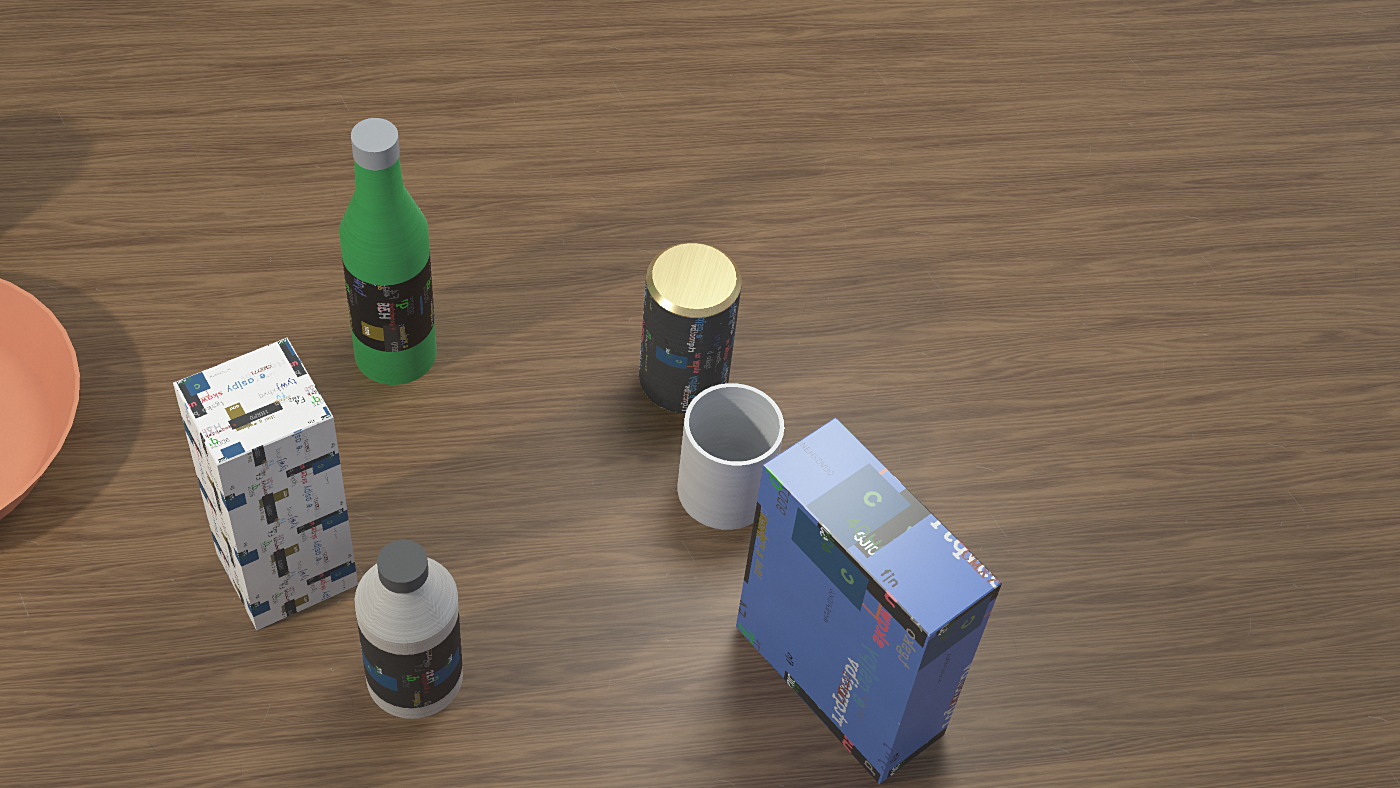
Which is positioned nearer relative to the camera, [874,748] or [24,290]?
[874,748]

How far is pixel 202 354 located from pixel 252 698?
11.23 inches

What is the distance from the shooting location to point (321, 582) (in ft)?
4.229

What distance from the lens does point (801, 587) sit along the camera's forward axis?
3.941 ft

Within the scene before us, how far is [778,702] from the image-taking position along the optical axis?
1.287 meters

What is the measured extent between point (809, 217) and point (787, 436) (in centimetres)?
21.3

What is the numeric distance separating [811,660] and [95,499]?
0.507 m

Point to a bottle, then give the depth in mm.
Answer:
(386, 263), 1305 mm

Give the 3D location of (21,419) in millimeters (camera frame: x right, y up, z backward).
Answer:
(-478, -18, -1372)

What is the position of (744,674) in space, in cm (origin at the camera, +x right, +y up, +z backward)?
(3.0, -18.7, -129.7)

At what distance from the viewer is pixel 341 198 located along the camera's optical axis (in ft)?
4.976

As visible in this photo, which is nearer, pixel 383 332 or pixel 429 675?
pixel 429 675

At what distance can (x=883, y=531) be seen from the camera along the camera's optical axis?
1.135 metres

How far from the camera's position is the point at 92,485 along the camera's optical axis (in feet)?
4.425

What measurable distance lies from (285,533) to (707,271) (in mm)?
338

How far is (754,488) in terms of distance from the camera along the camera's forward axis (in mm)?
1328

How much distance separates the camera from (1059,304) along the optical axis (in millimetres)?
1503

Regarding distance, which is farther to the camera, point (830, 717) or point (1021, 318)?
point (1021, 318)
